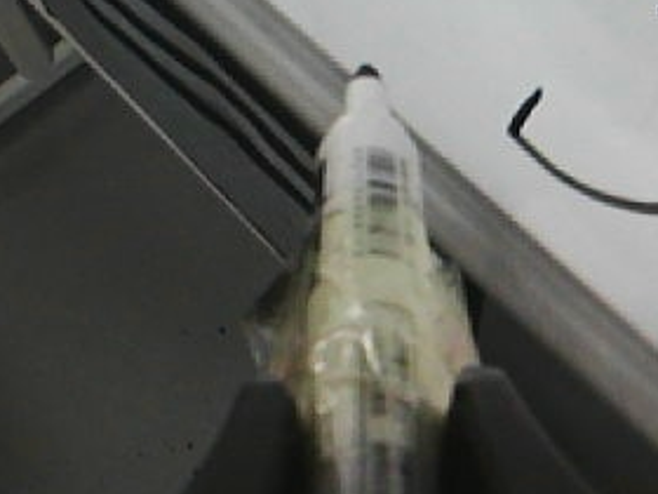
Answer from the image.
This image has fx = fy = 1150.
> Need the farther of the marker seen at x=381, y=245 and the point at x=287, y=234 from the camera.
the point at x=287, y=234
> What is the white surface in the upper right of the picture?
It is a whiteboard with a metal-coloured frame.
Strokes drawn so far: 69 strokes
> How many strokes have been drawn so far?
69 strokes
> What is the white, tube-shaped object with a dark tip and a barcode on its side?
It is a marker.
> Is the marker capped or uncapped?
The marker is uncapped, with its dark tip showing.
